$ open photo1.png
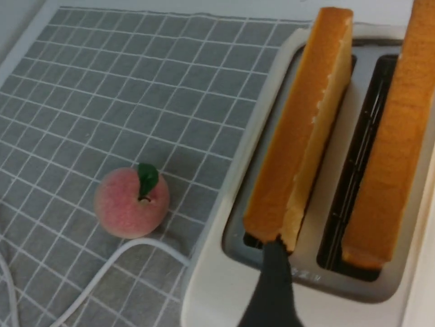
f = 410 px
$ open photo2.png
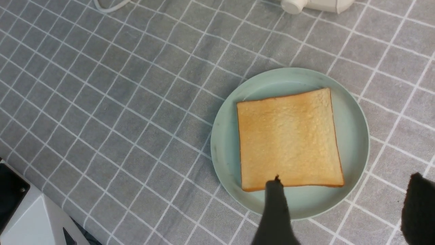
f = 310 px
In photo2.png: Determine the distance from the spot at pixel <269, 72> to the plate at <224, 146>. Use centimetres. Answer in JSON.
{"result_cm": 11.3}
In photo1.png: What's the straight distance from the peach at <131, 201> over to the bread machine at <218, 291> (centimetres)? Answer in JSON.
{"result_cm": 22.6}
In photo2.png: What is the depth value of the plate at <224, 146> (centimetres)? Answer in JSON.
{"result_cm": 40.7}
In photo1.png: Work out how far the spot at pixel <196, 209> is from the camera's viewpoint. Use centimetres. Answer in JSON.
{"result_cm": 45.4}
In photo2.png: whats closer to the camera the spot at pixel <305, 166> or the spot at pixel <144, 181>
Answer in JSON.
{"result": "spot at pixel <305, 166>"}
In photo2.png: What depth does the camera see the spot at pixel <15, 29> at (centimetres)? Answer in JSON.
{"result_cm": 61.5}
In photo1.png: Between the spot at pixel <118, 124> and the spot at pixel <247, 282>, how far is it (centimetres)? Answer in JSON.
{"result_cm": 41.9}
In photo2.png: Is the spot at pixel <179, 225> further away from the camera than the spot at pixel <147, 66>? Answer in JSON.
{"result": false}
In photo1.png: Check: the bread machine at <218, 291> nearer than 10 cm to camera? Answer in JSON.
{"result": false}
